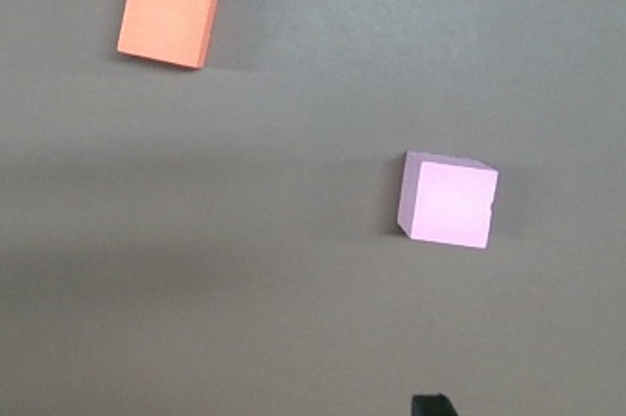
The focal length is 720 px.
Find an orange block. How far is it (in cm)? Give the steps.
Pixel: (166, 24)
Opposite edges: (125, 12), (210, 30)
Span in the image = sqrt((210 - 125)^2 + (30 - 12)^2) = 87 px
Physical span: about 6.5 cm
Distance = focal length * physical span / span in the image = 720 * 6.5 / 87 = 53.8 cm
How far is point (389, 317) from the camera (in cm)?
61.9
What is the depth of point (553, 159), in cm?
59.9
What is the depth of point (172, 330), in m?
0.62
